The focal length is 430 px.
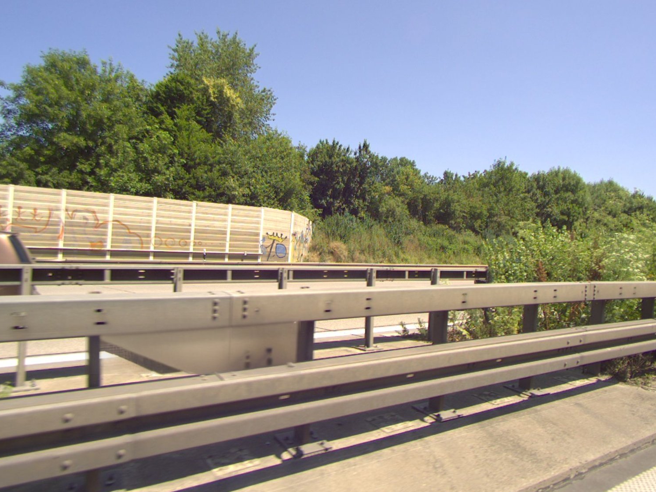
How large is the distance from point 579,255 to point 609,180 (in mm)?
68957

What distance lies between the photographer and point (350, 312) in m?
2.92

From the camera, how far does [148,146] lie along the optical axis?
923 inches

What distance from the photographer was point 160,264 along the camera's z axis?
14.6 feet

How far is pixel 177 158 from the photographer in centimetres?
2514

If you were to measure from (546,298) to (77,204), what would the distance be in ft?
66.8

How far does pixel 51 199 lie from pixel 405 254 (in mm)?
24728

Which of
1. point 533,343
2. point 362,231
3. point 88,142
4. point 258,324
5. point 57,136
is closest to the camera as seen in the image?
point 258,324

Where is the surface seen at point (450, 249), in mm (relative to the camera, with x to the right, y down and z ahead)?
(10836, 279, 39324)

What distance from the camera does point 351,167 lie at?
37710 millimetres

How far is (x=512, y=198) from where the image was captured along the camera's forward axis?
48916 millimetres

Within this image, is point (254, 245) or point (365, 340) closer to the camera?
point (365, 340)

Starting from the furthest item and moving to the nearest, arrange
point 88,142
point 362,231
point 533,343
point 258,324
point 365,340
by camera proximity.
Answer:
point 362,231, point 88,142, point 365,340, point 533,343, point 258,324

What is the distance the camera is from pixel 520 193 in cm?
5146

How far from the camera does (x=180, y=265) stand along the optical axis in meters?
4.51

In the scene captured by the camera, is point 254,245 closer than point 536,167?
Yes

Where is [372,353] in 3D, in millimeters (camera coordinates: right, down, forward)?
(320, 746, 3144)

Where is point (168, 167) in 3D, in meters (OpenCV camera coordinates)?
(-8.74, -4.12, 23.31)

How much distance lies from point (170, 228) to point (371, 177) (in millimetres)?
20669

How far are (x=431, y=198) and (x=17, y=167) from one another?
3370 centimetres

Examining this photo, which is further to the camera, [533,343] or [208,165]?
[208,165]

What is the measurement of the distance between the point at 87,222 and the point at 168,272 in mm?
18009

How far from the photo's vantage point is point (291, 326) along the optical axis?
9.36 ft
